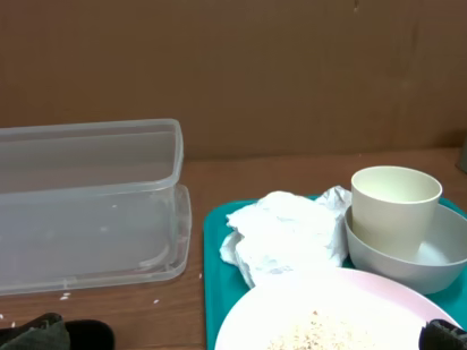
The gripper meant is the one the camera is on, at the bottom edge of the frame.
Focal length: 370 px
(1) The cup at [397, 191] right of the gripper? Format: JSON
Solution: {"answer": true}
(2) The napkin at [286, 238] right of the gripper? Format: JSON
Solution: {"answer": true}
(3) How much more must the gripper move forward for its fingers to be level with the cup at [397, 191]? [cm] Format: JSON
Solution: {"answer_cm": 25.4}
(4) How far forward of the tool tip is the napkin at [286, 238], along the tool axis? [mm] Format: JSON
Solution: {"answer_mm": 237}
